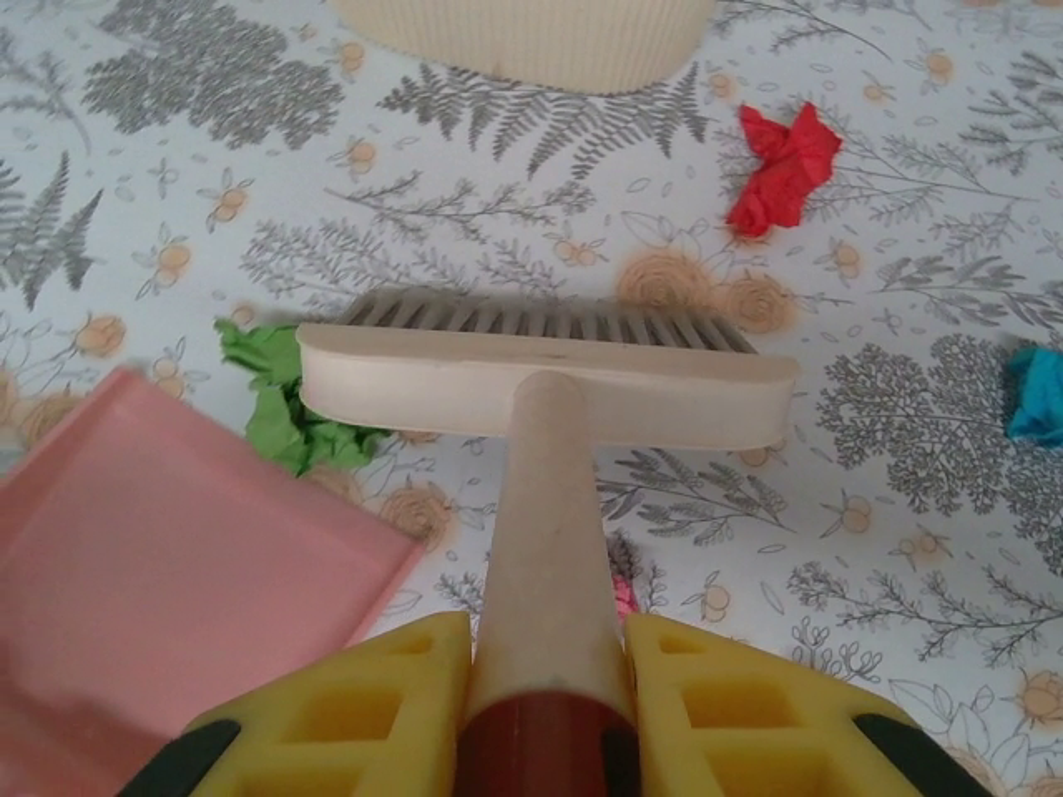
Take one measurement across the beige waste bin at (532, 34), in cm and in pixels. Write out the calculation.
True span ~ 14.9 cm
Edges: (389, 46), (696, 46)
Span in the image = 696 - 389 = 307 px
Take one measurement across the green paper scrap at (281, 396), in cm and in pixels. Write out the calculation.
True span ~ 8.0 cm
Edges: (215, 322), (347, 469)
Span in the image = sqrt((347 - 215)**2 + (469 - 322)**2) = 198 px
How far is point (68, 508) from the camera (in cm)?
24.7
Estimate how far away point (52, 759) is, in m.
0.222
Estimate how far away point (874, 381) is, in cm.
27.8
